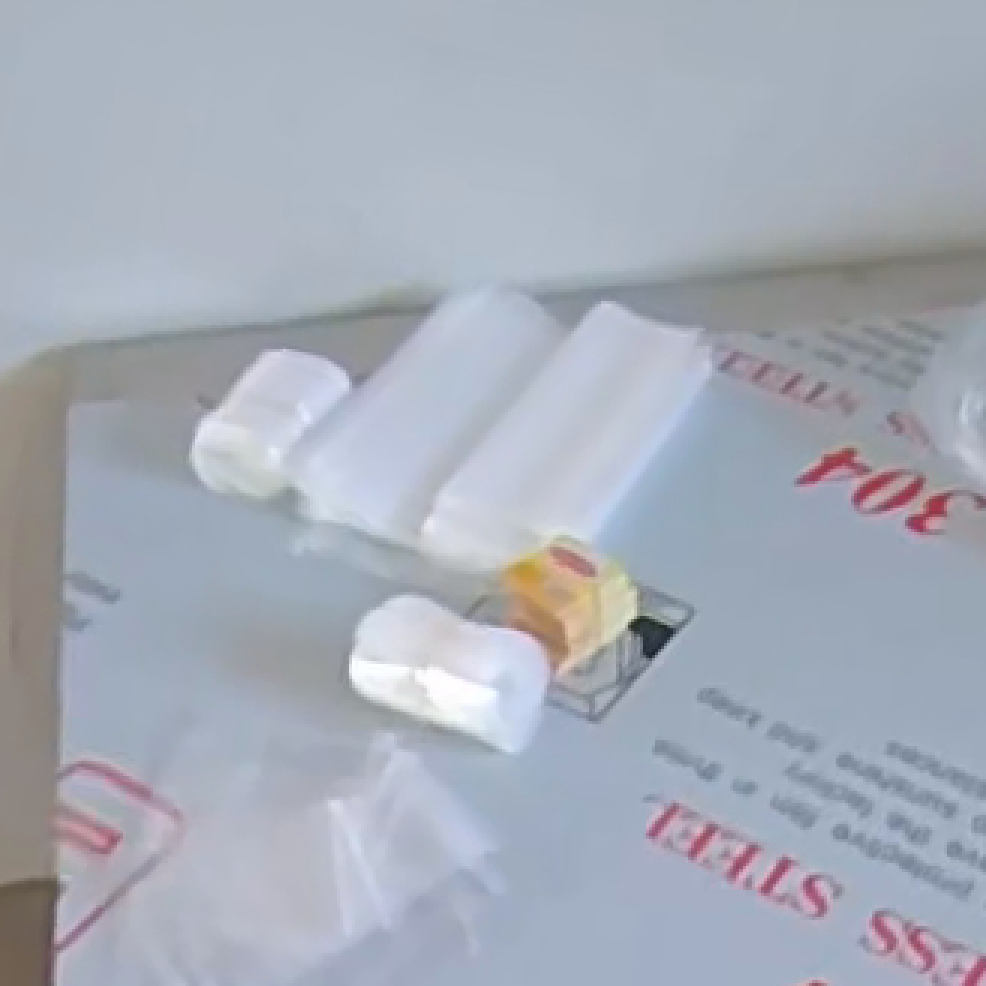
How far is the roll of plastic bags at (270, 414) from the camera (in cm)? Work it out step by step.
Endpoints: (310, 352), (219, 492)
Physical size ≈ 8.6 cm
Apparent size = √((310 − 219)² + (492 − 352)²) = 167 px
Focal length ≈ 1810 px
Distance from the camera = focal length × physical size ÷ apparent size = 1810 × 8.6 ÷ 167 = 93.2 cm
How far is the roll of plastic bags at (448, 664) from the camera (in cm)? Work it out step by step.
Endpoints: (353, 631), (544, 702)
Physical size ≈ 9.2 cm
Apparent size = √((544 − 353)² + (702 − 631)²) = 204 px
Distance from the camera = focal length × physical size ÷ apparent size = 1810 × 9.2 ÷ 204 = 81.6 cm
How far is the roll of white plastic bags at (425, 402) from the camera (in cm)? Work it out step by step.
Endpoints: (501, 288), (333, 524)
Physical size ≈ 15.3 cm
Apparent size = √((501 − 333)² + (524 − 288)²) = 290 px
Distance from the camera = focal length × physical size ÷ apparent size = 1810 × 15.3 ÷ 290 = 95.5 cm
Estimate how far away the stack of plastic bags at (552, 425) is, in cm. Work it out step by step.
Endpoints: (673, 324), (466, 570)
Physical size ≈ 17.1 cm
Apparent size = √((673 − 466)² + (570 − 324)²) = 322 px
Distance from the camera = focal length × physical size ÷ apparent size = 1810 × 17.1 ÷ 322 = 96.1 cm
